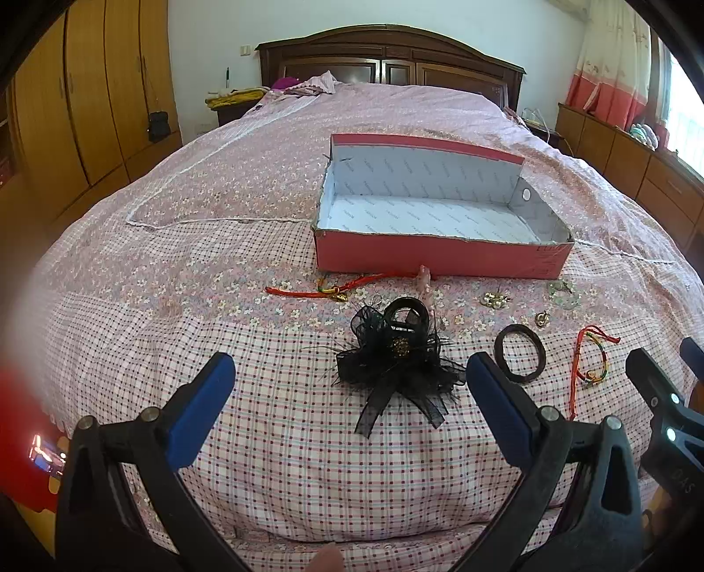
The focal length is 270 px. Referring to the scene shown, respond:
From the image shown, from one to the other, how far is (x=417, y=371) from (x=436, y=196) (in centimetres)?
28.3

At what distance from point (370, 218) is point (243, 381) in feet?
0.742

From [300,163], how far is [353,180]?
16.0 cm

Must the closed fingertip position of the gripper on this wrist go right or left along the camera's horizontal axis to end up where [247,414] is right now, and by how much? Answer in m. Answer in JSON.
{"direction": "left", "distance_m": 0.065}

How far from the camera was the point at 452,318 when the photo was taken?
0.209 m

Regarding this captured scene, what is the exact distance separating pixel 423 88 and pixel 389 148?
1509 mm

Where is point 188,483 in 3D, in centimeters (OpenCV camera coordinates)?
(-10.0, 12.8, 11.1)

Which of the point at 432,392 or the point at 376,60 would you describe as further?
the point at 376,60

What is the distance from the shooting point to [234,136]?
0.662 meters

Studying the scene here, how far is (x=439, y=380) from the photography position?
153mm

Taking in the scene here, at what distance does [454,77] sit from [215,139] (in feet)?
5.735

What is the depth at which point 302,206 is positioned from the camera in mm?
337

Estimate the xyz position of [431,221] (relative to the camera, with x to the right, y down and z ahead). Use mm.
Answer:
(101, -70, 306)

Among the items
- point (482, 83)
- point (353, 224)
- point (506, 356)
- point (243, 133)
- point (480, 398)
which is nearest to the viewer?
point (480, 398)

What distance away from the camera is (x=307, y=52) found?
1438mm

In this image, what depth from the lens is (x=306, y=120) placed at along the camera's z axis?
2.595 feet

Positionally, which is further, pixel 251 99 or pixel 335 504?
pixel 251 99

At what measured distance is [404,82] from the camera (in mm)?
1509

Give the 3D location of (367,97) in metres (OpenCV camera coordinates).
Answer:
(0.111, -0.998, 1.223)

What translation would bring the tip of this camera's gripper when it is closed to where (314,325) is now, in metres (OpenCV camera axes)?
(-0.025, 0.000, 0.075)

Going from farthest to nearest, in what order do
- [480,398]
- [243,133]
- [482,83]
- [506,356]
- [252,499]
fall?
[482,83]
[243,133]
[506,356]
[252,499]
[480,398]

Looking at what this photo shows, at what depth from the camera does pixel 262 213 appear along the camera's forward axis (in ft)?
1.073

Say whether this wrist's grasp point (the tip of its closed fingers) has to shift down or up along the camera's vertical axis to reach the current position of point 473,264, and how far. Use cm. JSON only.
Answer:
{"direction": "up", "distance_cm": 5.0}

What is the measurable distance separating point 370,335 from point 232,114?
2003mm

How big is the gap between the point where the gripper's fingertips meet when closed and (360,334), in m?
0.038

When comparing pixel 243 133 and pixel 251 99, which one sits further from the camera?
pixel 251 99

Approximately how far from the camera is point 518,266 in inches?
8.93
